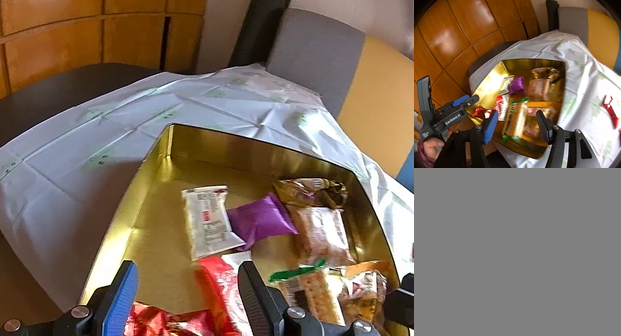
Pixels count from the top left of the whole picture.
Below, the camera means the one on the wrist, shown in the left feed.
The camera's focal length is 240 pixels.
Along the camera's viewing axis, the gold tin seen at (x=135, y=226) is 0.226 m out.
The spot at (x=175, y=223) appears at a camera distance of 0.238 m.
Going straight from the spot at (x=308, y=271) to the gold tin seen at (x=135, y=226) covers 0.171 m.
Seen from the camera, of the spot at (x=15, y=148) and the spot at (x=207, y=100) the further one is the spot at (x=207, y=100).
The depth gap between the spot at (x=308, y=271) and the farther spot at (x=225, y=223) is 0.044 m.
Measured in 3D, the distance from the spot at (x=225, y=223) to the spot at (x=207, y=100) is 0.340 m.
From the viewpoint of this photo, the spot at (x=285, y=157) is 0.312 m away.
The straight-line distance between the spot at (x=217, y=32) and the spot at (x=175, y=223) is 1.374 m.
